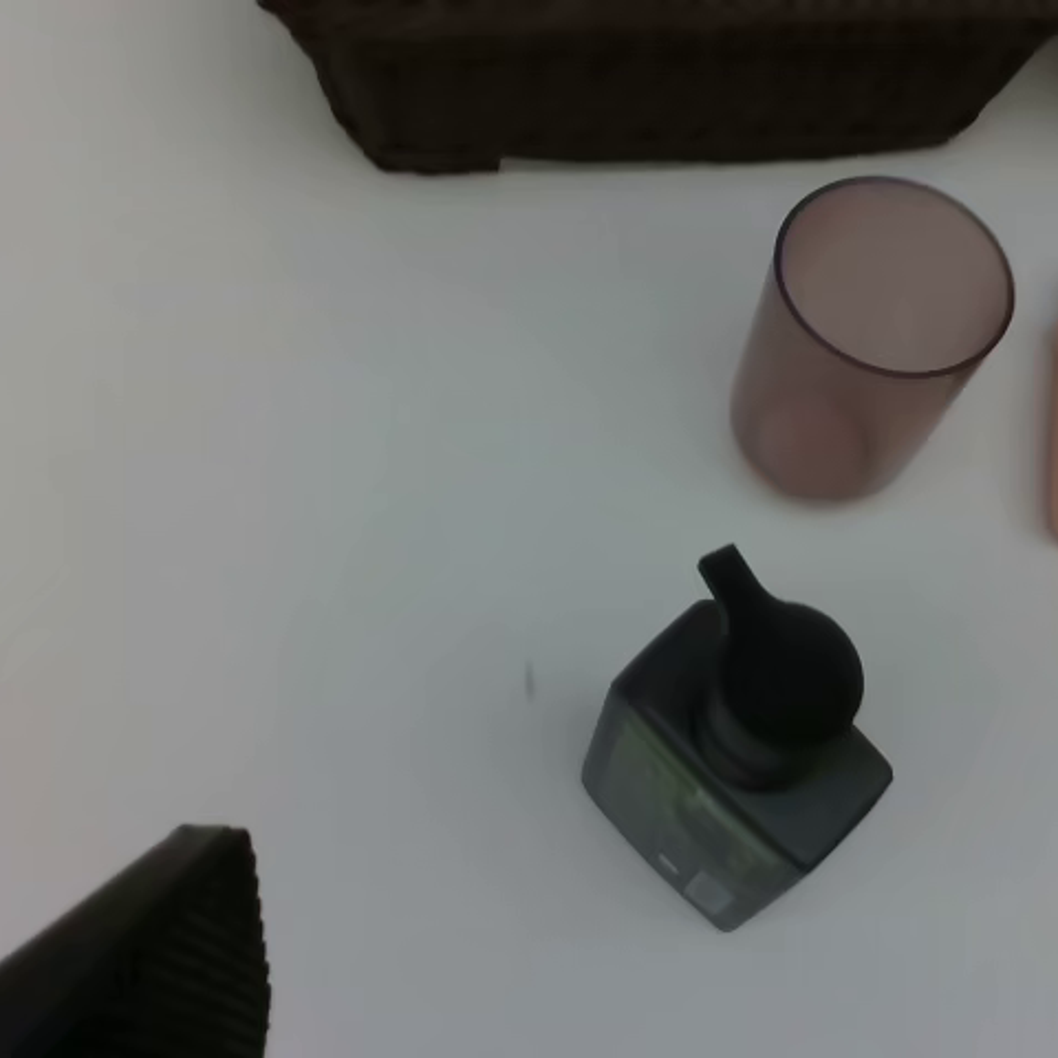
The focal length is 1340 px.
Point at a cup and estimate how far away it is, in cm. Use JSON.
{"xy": [889, 292], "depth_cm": 40.2}
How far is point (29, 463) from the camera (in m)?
0.440
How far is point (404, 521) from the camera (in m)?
0.449
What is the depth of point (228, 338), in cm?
47.2
